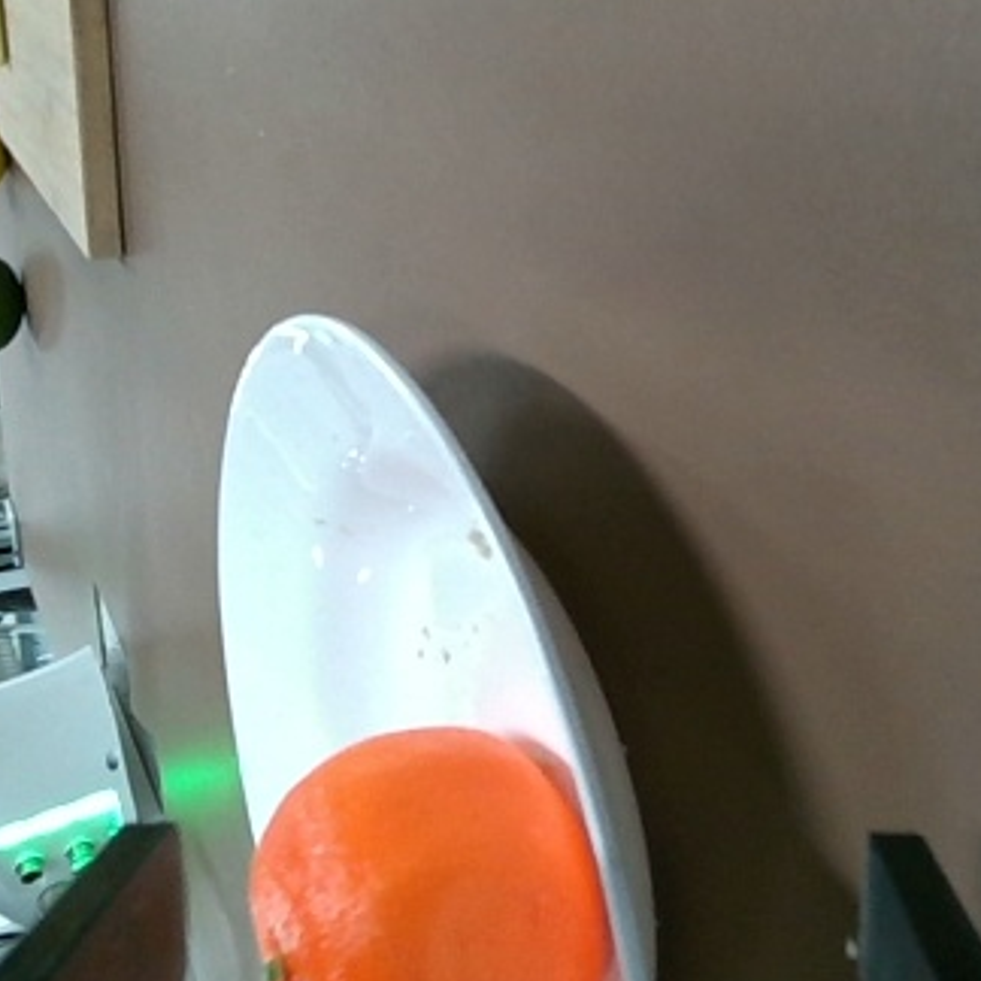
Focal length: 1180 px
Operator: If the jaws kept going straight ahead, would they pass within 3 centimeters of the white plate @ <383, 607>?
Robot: no
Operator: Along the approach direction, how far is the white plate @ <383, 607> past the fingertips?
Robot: 123 millimeters
